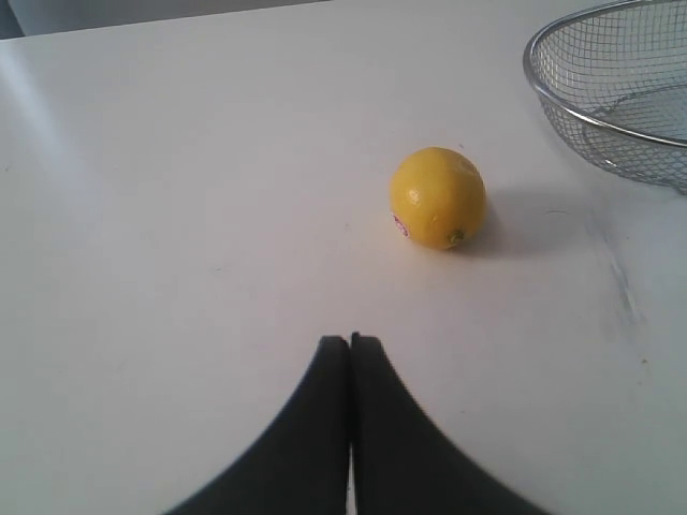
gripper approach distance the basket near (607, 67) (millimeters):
357
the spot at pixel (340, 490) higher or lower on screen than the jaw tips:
lower
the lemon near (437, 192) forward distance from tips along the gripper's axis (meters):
0.18
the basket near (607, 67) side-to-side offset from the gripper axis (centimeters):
right by 22
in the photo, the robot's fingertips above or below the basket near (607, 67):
below
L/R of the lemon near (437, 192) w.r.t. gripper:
right
